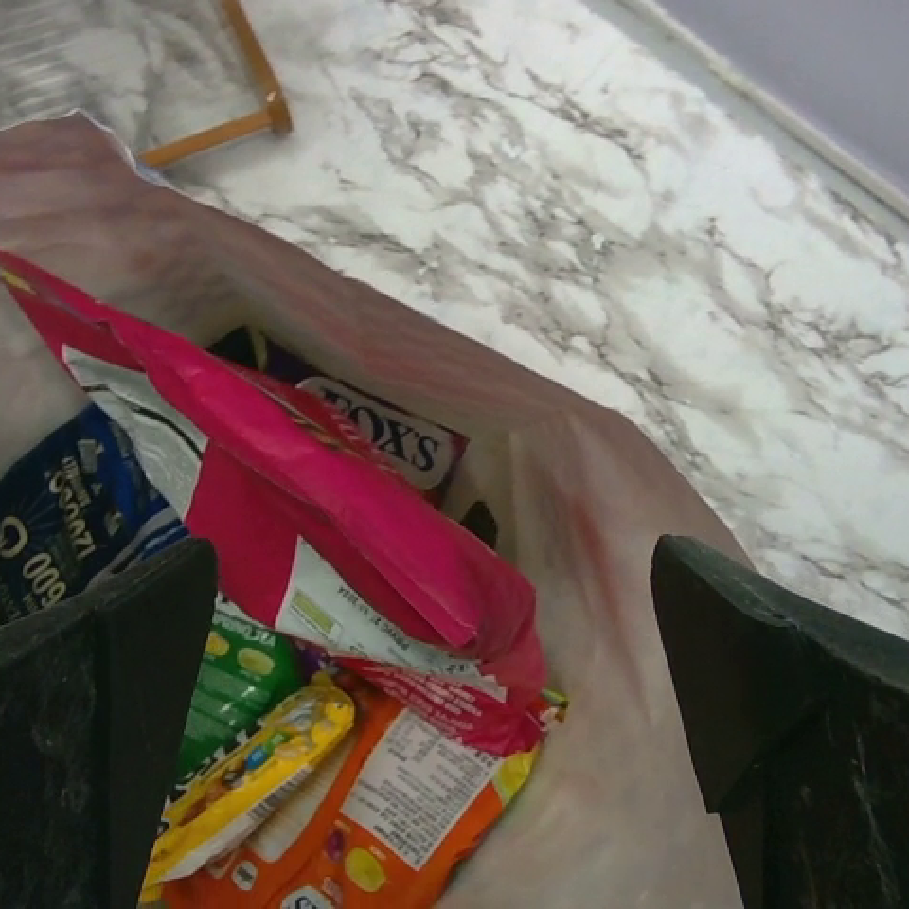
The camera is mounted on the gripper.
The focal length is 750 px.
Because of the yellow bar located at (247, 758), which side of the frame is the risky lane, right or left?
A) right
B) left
B
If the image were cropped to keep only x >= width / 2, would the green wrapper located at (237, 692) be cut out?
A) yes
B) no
A
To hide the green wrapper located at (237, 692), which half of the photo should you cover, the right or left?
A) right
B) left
B
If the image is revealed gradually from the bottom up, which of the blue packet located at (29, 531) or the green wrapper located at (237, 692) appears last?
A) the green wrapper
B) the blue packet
B
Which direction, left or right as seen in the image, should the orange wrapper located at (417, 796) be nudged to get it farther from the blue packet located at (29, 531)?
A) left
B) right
B
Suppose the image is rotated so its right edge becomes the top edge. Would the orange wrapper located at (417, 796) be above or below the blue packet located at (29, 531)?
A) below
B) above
B
